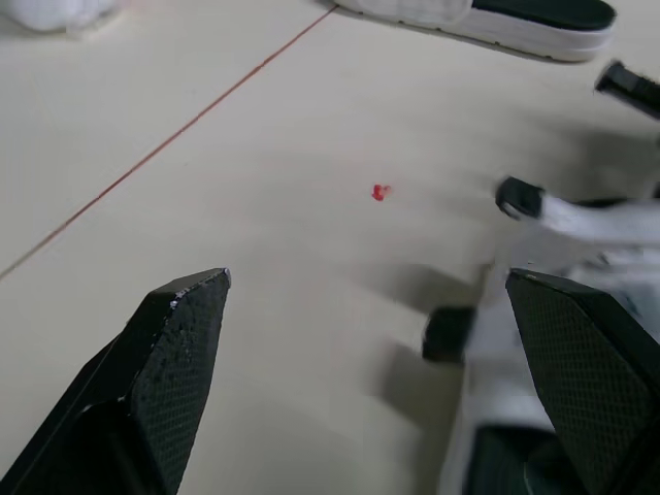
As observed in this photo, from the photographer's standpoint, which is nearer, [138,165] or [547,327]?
[547,327]

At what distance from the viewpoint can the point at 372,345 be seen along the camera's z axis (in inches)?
6.48

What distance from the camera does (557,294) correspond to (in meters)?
0.078

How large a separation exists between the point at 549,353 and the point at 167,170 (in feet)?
0.679

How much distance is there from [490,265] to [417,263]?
3.7 cm

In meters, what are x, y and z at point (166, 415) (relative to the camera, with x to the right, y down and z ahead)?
(-0.027, 0.028, 0.066)

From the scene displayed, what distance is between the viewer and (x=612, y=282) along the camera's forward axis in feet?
0.405

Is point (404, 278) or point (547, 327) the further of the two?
point (404, 278)

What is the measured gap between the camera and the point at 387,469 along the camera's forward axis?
0.134 meters

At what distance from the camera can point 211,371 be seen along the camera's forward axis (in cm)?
8.9

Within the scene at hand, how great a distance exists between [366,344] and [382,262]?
0.149 feet

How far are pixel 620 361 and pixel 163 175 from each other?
218mm

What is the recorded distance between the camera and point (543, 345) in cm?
8.5

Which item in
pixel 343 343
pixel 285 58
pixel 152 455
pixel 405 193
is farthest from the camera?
pixel 285 58

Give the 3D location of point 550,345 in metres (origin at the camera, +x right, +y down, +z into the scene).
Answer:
(0.045, 0.020, 0.082)

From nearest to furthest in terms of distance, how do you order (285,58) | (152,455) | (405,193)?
(152,455)
(405,193)
(285,58)

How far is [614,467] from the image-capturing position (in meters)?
0.062

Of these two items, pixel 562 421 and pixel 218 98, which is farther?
pixel 218 98

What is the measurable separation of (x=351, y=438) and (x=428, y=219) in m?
0.120

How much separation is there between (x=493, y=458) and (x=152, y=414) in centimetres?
9.5

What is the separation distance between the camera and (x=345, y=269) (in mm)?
190

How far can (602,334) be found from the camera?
65mm

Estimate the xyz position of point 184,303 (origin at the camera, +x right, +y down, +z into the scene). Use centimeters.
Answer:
(-2.7, 1.1, 7.5)
